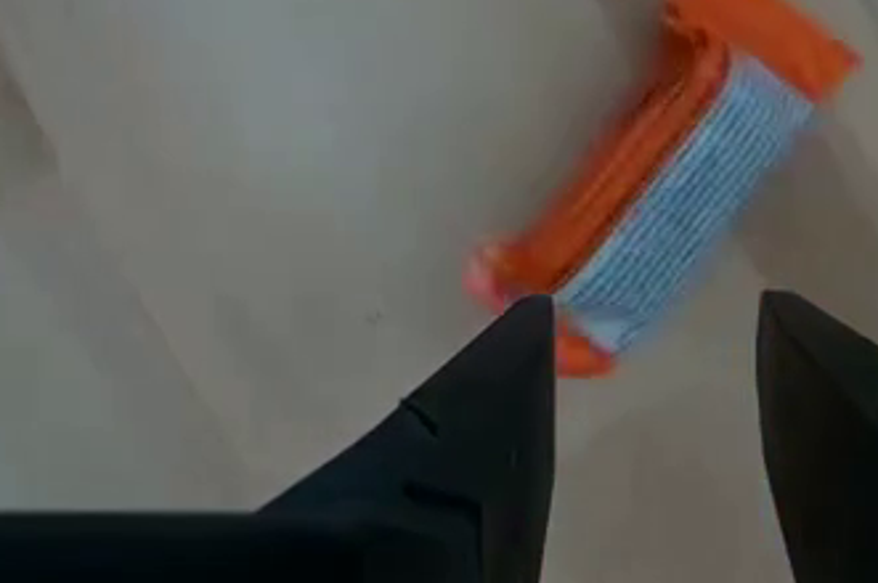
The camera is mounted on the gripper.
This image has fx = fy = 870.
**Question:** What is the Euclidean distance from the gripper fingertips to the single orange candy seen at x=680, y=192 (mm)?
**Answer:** 60

